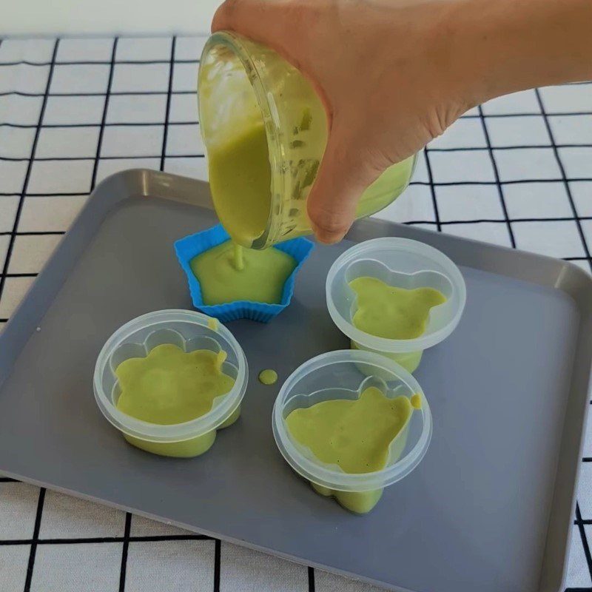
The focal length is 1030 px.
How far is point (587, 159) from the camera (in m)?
0.669
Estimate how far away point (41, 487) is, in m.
0.504
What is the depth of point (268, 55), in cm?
45.0
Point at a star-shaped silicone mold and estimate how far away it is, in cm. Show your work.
Location: (237, 305)
Edge pixels: (179, 263), (293, 286)
Apparent size = sqrt((293 - 179)**2 + (286 - 263)**2) = 116 px
Actual size ~ 6.4 cm
Depth = focal length * actual size / apparent size = 1030 * 6.4 / 116 = 56.8 cm
